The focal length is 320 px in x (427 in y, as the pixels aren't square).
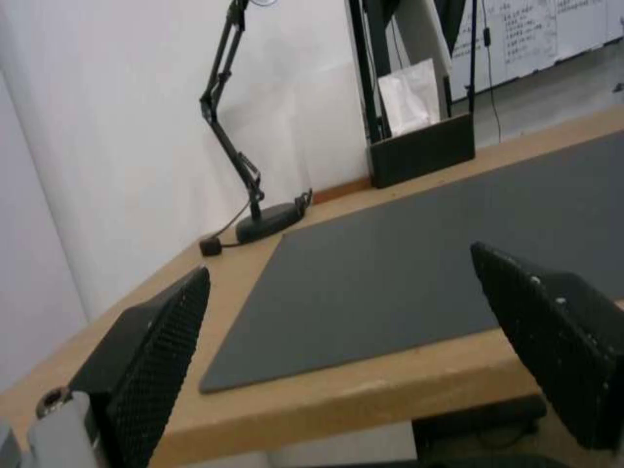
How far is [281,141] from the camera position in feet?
2.762

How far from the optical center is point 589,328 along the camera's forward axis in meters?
0.071

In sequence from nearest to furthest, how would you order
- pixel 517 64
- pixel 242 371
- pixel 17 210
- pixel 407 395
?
pixel 407 395
pixel 242 371
pixel 17 210
pixel 517 64

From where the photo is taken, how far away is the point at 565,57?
7.867ft

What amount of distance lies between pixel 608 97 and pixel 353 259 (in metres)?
3.258

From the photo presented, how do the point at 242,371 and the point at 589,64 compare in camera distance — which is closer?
the point at 242,371

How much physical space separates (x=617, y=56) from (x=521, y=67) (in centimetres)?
68.3

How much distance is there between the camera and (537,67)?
96.28 inches

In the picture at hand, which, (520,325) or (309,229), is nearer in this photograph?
(520,325)

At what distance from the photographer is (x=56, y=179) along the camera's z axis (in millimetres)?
907

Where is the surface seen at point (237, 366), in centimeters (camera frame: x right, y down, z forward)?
(-6.7, 9.1, 29.2)

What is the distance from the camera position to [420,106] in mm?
784

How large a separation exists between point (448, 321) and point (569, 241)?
0.141m

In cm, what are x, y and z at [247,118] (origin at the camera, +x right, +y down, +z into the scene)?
(-16.7, -23.1, 83.5)

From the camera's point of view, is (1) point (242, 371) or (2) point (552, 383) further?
(1) point (242, 371)

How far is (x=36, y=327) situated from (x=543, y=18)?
3.196 m

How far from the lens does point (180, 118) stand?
0.847 metres

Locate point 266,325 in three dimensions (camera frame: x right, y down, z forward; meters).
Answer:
(-0.047, 0.073, 0.342)

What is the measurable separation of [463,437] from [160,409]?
1237 mm

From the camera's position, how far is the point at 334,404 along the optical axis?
0.224 m

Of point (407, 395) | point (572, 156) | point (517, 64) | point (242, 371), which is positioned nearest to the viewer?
point (407, 395)

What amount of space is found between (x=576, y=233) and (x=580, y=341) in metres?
0.293

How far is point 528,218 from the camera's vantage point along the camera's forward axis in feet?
1.170
